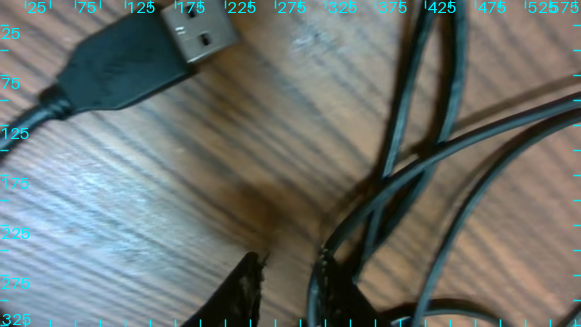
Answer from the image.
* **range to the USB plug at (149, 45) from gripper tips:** 7.3 centimetres
